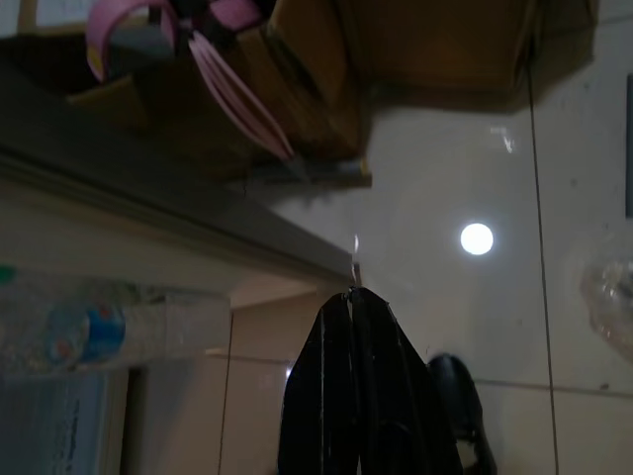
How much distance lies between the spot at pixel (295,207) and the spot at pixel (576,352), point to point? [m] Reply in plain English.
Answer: The distance separating the spot at pixel (295,207) and the spot at pixel (576,352) is roughly 0.534 metres.
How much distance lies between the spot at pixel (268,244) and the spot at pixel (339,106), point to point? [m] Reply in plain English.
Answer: The distance separating the spot at pixel (268,244) and the spot at pixel (339,106) is roughly 0.367 metres.
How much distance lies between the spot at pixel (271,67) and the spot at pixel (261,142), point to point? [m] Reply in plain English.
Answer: The distance separating the spot at pixel (271,67) and the spot at pixel (261,142) is roughly 0.128 metres.
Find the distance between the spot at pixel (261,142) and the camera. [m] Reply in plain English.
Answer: The image puts the spot at pixel (261,142) at a depth of 0.617 metres.
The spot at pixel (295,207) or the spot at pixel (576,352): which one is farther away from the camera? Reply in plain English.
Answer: Of the spot at pixel (295,207) and the spot at pixel (576,352), the one farther from the camera is the spot at pixel (295,207).
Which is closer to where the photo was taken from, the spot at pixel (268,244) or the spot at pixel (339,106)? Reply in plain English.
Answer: Looking at the spot at pixel (268,244) and the spot at pixel (339,106), the camera sits closer to the spot at pixel (268,244).
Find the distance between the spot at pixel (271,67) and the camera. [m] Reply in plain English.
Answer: In camera coordinates, the spot at pixel (271,67) has a depth of 0.516 metres.
